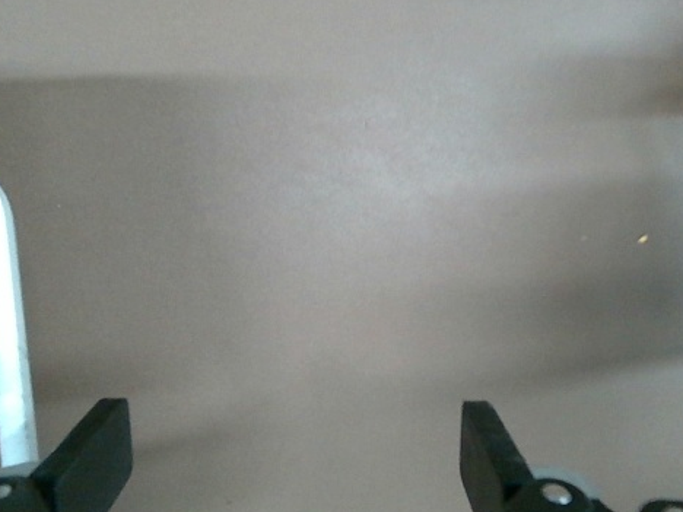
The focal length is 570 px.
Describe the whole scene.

A mostly empty, greyish-brown surface fills the view, with soft shadows and a patch of reflected light. Two dark gripper fingers show at the bottom, and a pale, shiny strip is partly visible at the left edge. A tiny yellow speck lies towards the right.

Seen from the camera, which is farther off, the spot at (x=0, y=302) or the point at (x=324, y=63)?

The point at (x=324, y=63)

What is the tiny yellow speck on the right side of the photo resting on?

The tiny yellow speck is on a plain greyish-brown surface.

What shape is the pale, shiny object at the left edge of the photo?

It is a long, narrow strip with a rounded upper end.

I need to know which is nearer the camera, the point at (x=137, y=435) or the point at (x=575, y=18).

The point at (x=137, y=435)

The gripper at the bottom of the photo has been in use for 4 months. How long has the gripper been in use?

The gripper has been in use for 4 months.

